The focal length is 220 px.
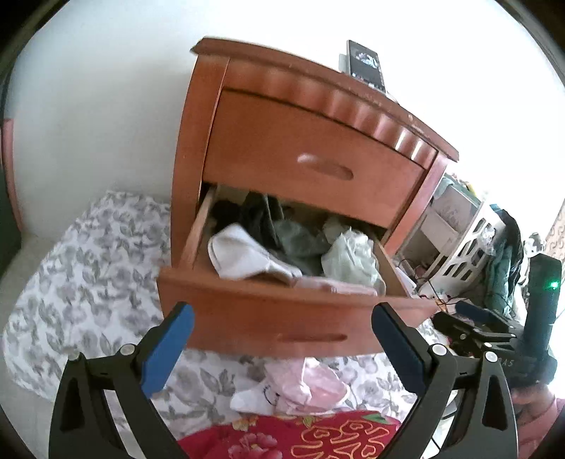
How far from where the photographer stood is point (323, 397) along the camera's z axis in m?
0.306

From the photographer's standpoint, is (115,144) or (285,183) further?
(115,144)

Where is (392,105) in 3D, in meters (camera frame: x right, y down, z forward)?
(0.163, -0.201, 0.239)

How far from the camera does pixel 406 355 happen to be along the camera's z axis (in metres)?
0.069

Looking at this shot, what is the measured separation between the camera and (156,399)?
0.844 feet

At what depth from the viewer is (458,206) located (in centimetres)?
62.0

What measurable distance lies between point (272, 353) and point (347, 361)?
268mm

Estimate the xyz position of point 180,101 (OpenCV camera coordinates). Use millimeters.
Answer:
(-315, -441, 514)

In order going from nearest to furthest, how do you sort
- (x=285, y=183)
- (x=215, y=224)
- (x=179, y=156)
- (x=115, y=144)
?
1. (x=179, y=156)
2. (x=285, y=183)
3. (x=215, y=224)
4. (x=115, y=144)

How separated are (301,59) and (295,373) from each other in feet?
1.513

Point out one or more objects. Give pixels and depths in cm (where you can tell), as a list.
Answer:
- phone (366, 64)
- red floral cloth (318, 438)
- white rack (466, 244): 63.7 cm
- crumpled pink garment (311, 385): 32.4 cm
- grey floral sheet (81, 282)
- small white sock (253, 397): 30.7 cm

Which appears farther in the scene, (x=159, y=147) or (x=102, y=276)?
(x=159, y=147)

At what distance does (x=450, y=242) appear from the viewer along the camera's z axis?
67.7 cm

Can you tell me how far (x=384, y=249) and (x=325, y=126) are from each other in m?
0.296

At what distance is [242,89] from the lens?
24.0 centimetres

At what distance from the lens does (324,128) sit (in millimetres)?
287

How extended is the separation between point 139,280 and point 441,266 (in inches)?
40.70

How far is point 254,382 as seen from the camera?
351 mm
